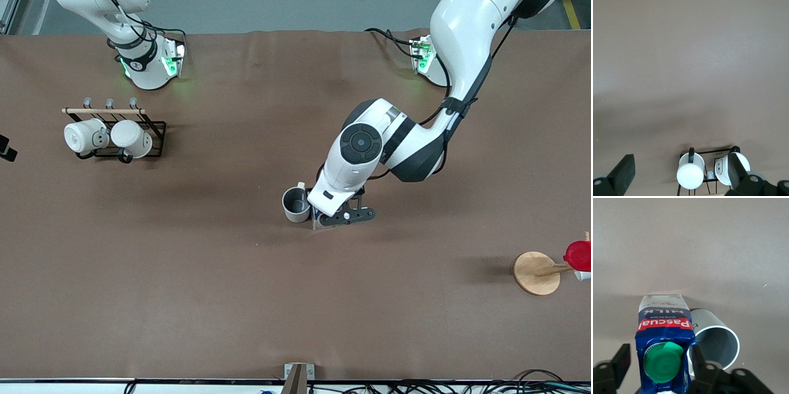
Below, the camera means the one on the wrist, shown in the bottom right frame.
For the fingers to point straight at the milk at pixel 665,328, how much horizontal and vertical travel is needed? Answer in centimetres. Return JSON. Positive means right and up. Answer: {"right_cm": 0.6, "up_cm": 3.3}
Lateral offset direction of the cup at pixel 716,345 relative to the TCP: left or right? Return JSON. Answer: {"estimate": "right"}
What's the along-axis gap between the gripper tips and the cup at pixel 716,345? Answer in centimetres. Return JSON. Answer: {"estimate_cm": 12.7}
